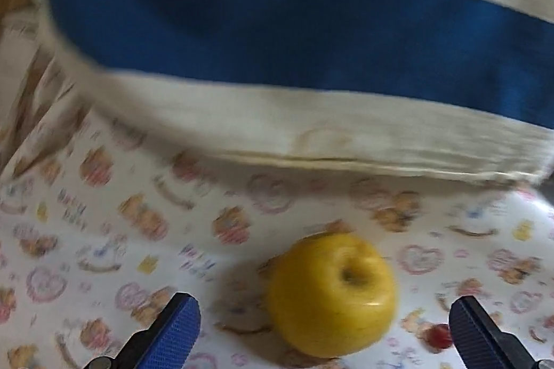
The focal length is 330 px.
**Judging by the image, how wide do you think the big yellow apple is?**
~8.3 cm

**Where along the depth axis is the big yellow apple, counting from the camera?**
~18.8 cm

